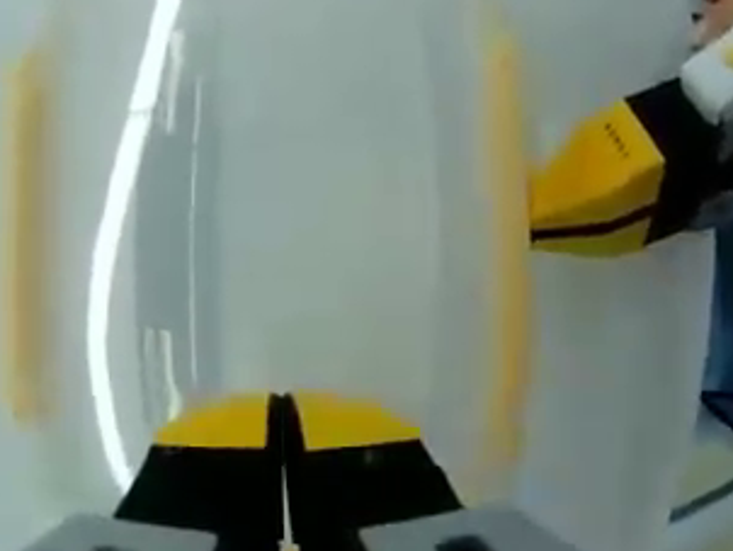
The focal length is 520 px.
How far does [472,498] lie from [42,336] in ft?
0.554

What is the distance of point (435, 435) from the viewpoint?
0.172m

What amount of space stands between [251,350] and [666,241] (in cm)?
15.2

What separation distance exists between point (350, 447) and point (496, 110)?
0.390ft

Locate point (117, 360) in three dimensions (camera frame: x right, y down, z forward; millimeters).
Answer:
(-86, 34, 167)

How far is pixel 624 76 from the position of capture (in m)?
0.161

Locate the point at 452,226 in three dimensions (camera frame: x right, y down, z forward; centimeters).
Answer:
(2.8, -1.5, 16.5)

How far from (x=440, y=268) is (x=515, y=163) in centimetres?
4.2

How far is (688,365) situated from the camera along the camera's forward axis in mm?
173

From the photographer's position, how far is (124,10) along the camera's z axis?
15.4 centimetres

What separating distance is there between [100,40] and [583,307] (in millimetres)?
199

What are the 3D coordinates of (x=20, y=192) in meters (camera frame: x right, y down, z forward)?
(-0.129, -0.025, 0.160)

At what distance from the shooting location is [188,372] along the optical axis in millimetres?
168

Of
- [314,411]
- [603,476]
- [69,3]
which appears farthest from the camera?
[603,476]

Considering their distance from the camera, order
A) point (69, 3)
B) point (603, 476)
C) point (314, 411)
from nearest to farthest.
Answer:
point (314, 411), point (69, 3), point (603, 476)

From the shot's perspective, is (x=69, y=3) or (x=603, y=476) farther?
(x=603, y=476)

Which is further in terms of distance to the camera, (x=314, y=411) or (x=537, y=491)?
(x=537, y=491)

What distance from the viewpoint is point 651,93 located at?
129 mm

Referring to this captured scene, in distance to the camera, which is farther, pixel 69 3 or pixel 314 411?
pixel 69 3

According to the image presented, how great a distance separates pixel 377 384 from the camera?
169 mm

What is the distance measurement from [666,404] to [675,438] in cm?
1.9

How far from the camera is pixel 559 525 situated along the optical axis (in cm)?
17.8

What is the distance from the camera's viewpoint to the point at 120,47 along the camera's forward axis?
0.509 feet
